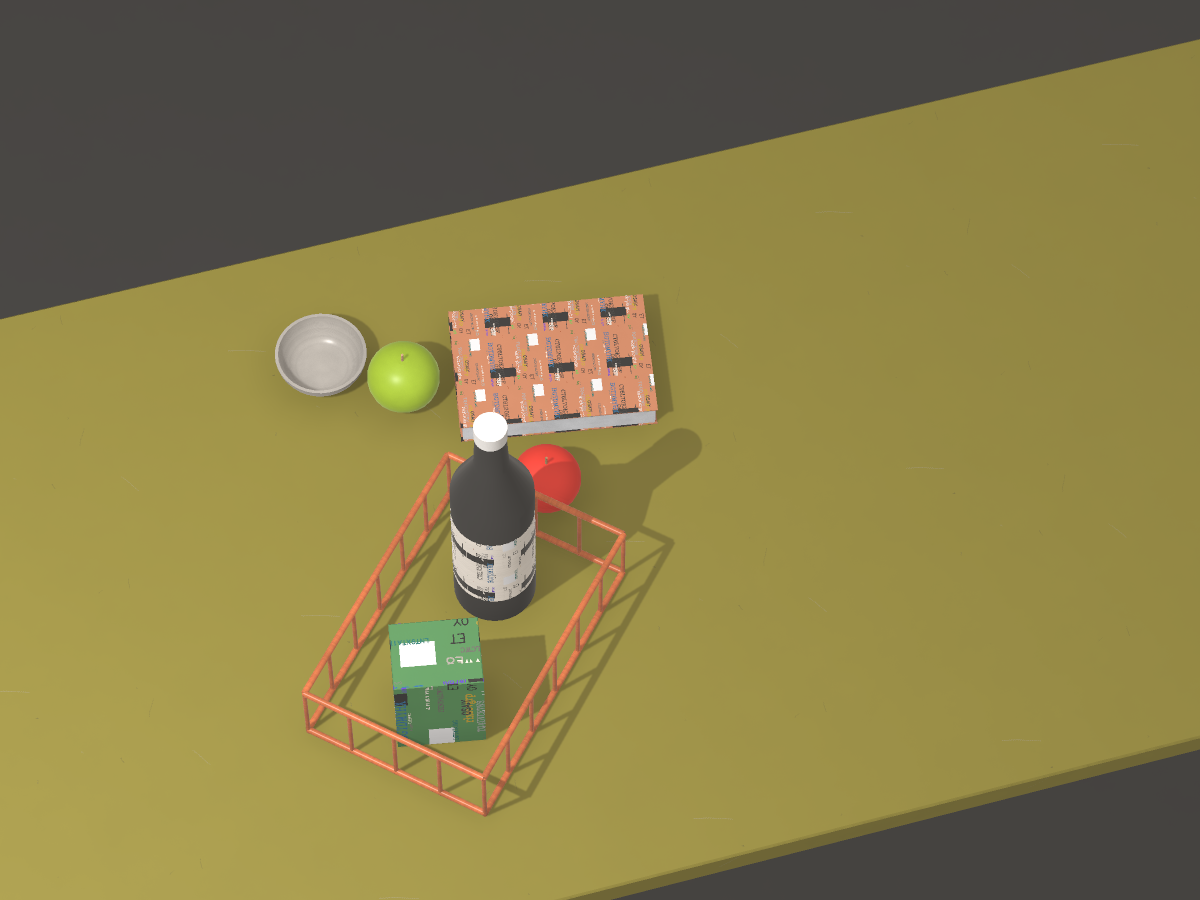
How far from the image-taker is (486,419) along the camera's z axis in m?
4.00

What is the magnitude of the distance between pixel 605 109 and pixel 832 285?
35.54 inches

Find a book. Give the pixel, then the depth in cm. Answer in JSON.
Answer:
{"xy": [554, 366], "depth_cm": 434.0}

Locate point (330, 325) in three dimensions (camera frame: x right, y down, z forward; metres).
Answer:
(-0.256, -0.118, 4.370)

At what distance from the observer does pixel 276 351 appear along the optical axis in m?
4.34

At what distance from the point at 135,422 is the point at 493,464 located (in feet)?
1.54

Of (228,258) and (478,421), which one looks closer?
(478,421)

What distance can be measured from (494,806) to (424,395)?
0.41 m

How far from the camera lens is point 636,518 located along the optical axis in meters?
4.29

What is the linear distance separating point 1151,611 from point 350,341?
2.613ft

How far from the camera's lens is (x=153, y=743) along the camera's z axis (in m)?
4.18

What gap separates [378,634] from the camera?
13.891 feet

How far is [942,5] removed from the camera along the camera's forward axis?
533.3 cm

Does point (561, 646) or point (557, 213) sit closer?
point (561, 646)

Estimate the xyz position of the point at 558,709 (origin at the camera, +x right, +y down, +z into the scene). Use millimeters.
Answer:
(-38, 237, 4199)

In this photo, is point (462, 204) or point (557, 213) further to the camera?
point (462, 204)

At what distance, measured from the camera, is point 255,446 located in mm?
4328

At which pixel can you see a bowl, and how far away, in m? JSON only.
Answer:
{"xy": [320, 354], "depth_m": 4.371}

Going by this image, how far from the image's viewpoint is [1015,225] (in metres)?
4.45
